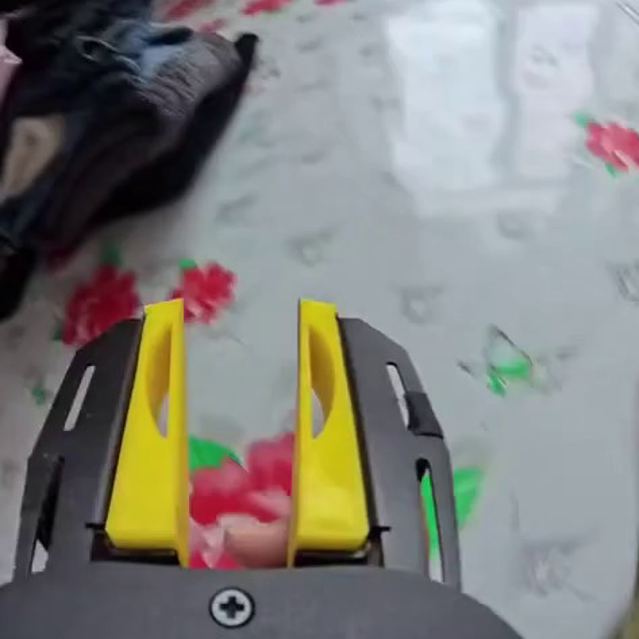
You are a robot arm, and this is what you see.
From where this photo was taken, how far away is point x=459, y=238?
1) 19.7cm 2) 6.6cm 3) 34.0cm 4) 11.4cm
3

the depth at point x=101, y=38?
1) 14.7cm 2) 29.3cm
2

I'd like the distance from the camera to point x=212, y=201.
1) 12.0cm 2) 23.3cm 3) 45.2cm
3

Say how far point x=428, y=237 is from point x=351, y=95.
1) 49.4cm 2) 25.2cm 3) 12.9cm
2

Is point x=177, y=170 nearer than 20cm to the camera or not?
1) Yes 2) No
2

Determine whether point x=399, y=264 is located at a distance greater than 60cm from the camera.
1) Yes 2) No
2

